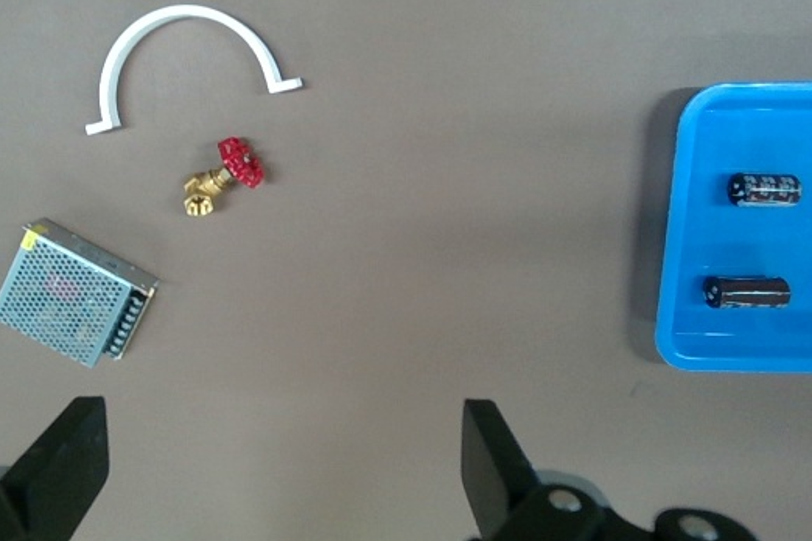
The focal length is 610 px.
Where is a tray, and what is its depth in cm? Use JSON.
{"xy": [707, 339], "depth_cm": 57.5}
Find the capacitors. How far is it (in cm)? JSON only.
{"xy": [764, 190], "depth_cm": 52.2}
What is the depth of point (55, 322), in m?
0.581
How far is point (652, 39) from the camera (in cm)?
53.2
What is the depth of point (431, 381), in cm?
60.5
